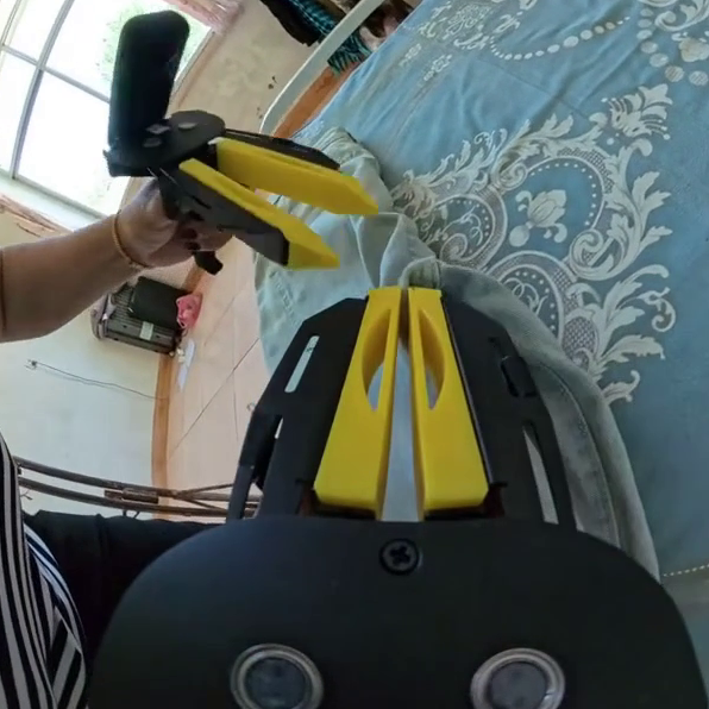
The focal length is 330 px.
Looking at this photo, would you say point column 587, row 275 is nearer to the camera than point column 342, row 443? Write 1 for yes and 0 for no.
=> 0
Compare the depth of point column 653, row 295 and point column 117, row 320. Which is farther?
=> point column 117, row 320
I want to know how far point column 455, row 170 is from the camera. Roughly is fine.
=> About 35 centimeters from the camera.
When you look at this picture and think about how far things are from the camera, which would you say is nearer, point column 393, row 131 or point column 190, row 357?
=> I'd say point column 393, row 131.
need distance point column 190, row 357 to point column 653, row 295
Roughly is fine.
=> Straight line: 409 centimeters.
